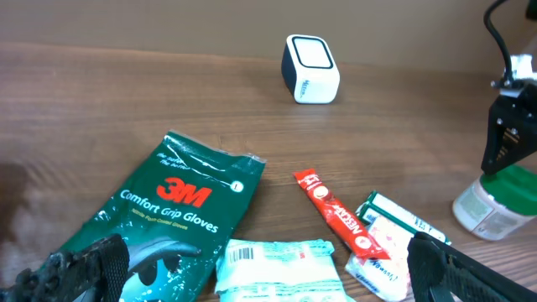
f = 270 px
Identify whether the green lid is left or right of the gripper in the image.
right

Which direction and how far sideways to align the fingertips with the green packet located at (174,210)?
left by 0.096 m

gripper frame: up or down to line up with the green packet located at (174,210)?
down

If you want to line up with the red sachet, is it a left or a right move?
right

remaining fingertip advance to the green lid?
about 0.183 m

